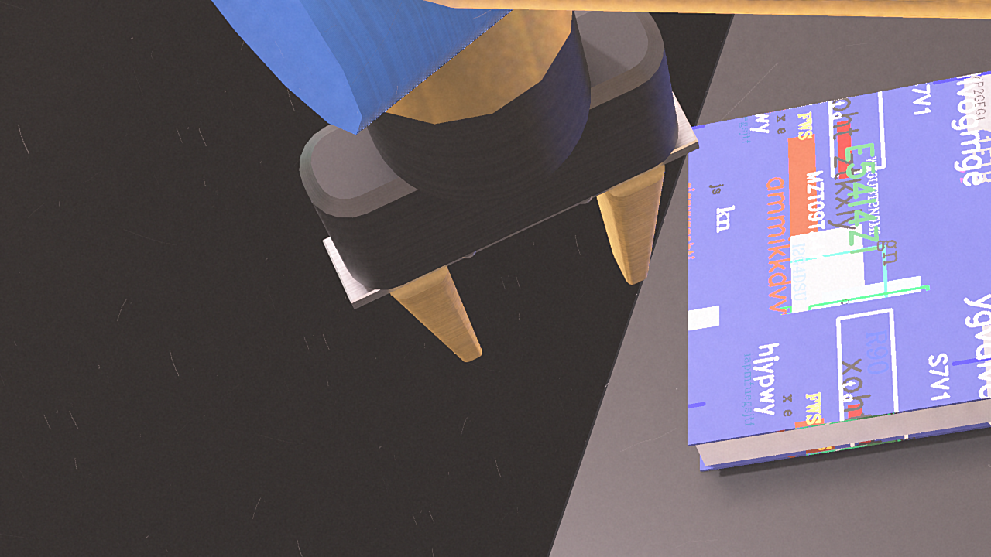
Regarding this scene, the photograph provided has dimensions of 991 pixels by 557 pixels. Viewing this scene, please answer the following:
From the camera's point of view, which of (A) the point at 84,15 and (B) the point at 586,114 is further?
(A) the point at 84,15

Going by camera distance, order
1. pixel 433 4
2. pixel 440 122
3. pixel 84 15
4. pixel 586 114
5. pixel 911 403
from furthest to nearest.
pixel 84 15, pixel 911 403, pixel 586 114, pixel 440 122, pixel 433 4

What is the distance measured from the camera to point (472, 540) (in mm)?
1805

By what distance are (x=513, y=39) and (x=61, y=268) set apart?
0.780m

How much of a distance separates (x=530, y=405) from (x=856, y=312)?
831 mm

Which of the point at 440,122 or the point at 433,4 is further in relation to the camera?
the point at 440,122

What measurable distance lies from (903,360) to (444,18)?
1.555 ft

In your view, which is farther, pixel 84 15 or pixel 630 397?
pixel 84 15

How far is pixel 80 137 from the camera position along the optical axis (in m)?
1.400

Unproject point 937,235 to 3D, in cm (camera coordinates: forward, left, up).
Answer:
(106.0, -15.8, 1.5)

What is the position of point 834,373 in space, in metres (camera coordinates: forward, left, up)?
(1.037, -0.118, -0.033)

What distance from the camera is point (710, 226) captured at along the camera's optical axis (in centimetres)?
109.7

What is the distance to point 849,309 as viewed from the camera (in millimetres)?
1052

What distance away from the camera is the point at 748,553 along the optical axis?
102.2cm

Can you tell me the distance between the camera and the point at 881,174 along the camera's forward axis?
1.086 metres

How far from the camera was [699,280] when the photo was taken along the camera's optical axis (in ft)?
3.552

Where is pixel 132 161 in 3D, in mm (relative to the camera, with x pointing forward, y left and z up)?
(1442, 176, 57)

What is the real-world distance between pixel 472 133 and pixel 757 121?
0.457 meters

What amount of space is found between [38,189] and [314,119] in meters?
0.262

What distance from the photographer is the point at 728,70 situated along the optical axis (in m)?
1.167

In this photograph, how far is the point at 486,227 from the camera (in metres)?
0.769

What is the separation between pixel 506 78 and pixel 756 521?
0.405 metres

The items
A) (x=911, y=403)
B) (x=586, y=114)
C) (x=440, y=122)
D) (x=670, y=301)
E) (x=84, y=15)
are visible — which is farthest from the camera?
(x=84, y=15)
